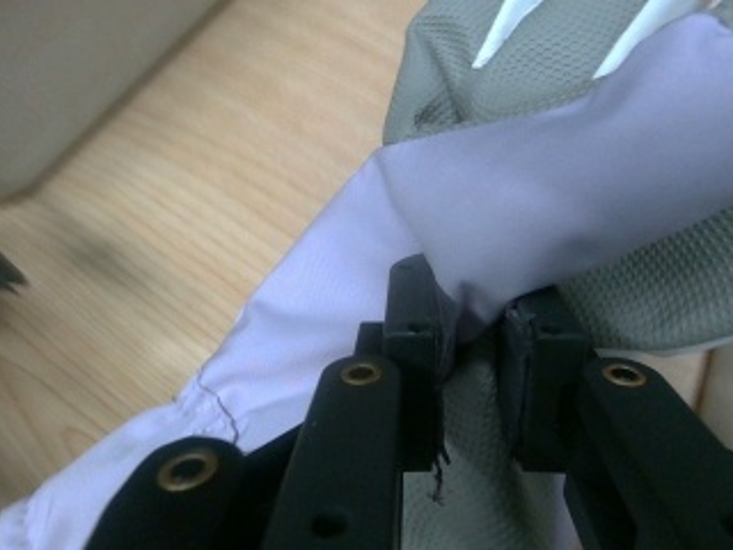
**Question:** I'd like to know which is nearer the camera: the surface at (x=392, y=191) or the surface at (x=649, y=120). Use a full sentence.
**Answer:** Of the surface at (x=392, y=191) and the surface at (x=649, y=120), nearest the camera position is the surface at (x=649, y=120).

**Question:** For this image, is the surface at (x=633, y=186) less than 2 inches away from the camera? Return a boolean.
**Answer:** false

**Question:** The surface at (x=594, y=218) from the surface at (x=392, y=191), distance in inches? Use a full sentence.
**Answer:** Taking depth into account, the surface at (x=594, y=218) and the surface at (x=392, y=191) are 1.5 inches apart.

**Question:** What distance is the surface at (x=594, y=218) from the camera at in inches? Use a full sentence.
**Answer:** The depth of the surface at (x=594, y=218) is 3.0 inches.

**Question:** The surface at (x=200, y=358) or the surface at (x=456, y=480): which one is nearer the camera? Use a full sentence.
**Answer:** Of the surface at (x=200, y=358) and the surface at (x=456, y=480), nearest the camera position is the surface at (x=456, y=480).

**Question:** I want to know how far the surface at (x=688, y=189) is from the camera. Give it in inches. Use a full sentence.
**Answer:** The surface at (x=688, y=189) appears at a camera distance of 2.8 inches.

